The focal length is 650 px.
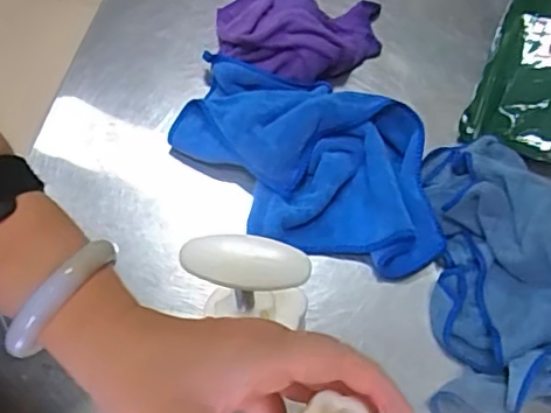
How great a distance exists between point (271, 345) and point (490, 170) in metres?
0.263

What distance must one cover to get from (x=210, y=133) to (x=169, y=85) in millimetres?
71

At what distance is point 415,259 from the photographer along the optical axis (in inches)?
19.24

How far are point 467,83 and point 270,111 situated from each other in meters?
0.179

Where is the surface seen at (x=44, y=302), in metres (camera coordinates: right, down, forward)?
(-0.101, 0.042, 0.284)

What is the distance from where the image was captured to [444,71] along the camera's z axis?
571 mm

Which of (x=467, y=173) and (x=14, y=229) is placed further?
(x=467, y=173)

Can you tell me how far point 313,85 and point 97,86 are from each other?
0.186 m

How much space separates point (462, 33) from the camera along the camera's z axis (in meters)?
0.586

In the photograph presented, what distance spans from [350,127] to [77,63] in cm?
24.6

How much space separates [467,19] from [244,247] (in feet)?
1.208

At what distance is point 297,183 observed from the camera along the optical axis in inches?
19.92

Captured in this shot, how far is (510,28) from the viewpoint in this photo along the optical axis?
1.897 feet

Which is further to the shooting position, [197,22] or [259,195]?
[197,22]

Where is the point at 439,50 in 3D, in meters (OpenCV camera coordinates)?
(0.143, -0.136, 0.576)

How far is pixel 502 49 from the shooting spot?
0.571 metres

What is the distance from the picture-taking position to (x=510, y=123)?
1.794 feet

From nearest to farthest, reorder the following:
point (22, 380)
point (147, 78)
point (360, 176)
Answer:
point (22, 380) < point (360, 176) < point (147, 78)

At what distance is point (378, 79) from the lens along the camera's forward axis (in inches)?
22.59

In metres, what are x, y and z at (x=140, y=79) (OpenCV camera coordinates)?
(-0.116, -0.109, 0.564)

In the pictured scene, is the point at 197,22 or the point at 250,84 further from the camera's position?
the point at 197,22

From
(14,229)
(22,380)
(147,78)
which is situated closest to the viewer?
(14,229)

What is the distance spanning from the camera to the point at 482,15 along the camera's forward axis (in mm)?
589
